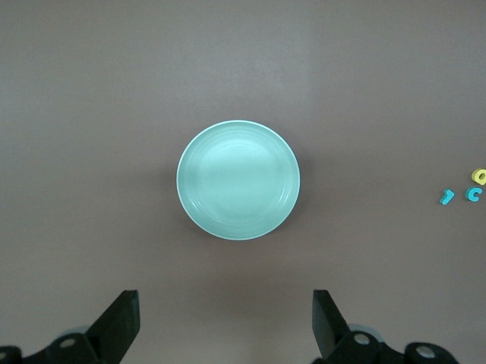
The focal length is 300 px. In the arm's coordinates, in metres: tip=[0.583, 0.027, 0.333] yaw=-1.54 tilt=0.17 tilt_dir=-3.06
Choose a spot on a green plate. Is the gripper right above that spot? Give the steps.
Green plate: pixel (238, 176)
Going straight down, the gripper lands at: (237, 170)
Gap right in the image ≈ 0.003 m
Gap up in the image ≈ -0.010 m
Image right, in the arm's axes = (cos(yaw), sin(yaw)) = (cos(-1.54), sin(-1.54)) = (0.031, -1.000)
Image up, in the arm's axes = (-sin(yaw), cos(yaw)) = (1.000, 0.031)
Move = gap right × image right + gap up × image up = 0.003 × (0.031, -1.000) + (-0.010) × (1.000, 0.031) = (-0.010, -0.003) m
Goal = tip + move = (0.583, 0.027) + (-0.010, -0.003) = (0.573, 0.024) m
Distance to move = √((-0.010)² + (-0.003)²) = 0.010 m
Lined up (within 0.02 m)? 0.010 < 0.02, so yes
